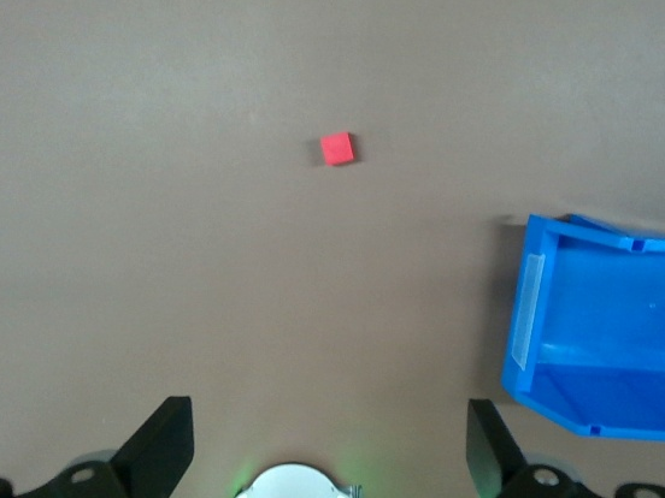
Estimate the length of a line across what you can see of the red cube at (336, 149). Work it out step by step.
Physical span ~ 3.5 cm
Edges: (333, 135), (340, 163)
Apparent span = sqrt((340 - 333)**2 + (163 - 135)**2) = 29 px
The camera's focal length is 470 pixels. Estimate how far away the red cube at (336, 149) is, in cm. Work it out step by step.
Distance = focal length * physical span / apparent span = 470 * 3.5 / 29 = 56.7 cm
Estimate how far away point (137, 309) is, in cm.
66.8
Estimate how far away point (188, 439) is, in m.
0.150
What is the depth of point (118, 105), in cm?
60.6
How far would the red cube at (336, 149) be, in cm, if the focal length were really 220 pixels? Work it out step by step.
Distance = focal length * physical span / apparent span = 220 * 3.5 / 29 = 26.6 cm
